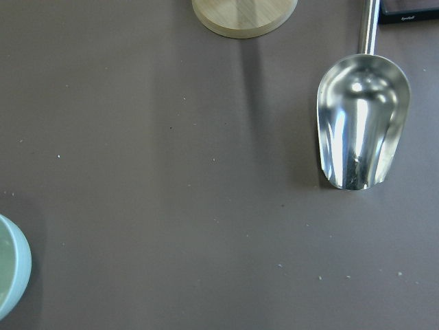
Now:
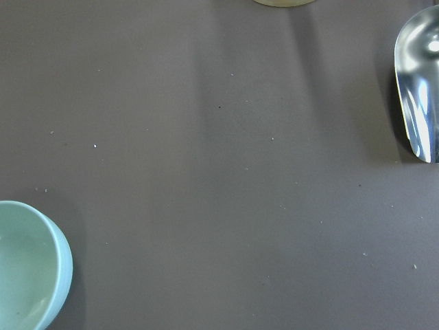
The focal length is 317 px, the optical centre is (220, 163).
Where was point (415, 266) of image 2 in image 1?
[320, 277]
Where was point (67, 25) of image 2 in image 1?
[41, 41]
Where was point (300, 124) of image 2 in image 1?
[239, 147]
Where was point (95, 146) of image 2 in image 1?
[58, 156]
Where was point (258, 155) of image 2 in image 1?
[200, 173]
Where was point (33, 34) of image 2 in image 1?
[9, 46]
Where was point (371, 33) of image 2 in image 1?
[309, 69]
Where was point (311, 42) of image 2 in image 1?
[256, 74]
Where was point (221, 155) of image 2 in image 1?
[169, 172]
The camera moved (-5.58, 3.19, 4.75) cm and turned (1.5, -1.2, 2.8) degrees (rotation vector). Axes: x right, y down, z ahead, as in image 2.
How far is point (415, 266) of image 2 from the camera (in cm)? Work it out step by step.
In image 1: (320, 277)
Lens distortion: small
Corrected for the turn = (320, 277) rotated by (-1.5, 1.2, -2.8) degrees = (334, 282)
Shift in x = 334 − 415 = -81 px
Pixels from centre = 334 − 220 = 114 px
Depth = (focal length × move right − pixels from centre × move ahead) / shift = (317 × (-5.58) − 114 × 4.75) / (-81) = (-1768.86 − 541.5) / (-81) = -2310.36 / (-81) = 28.5 cm
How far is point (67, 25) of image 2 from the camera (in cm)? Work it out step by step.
In image 1: (41, 41)
Lens distortion: small
Corrected for the turn = (41, 41) rotated by (-1.5, 1.2, -2.8) degrees = (46, 60)
Shift in y = 60 − 25 = 35 px
Pixels from centre = 60 − 163 = -103 px
Depth = (focal length × move down − pixels from centre × move ahead) / shift = (317 × 3.19 − (-103) × 4.75) / 35 = (1011.23 − (-489.25)) / 35 = 1500.48 / 35 = 42.9 cm
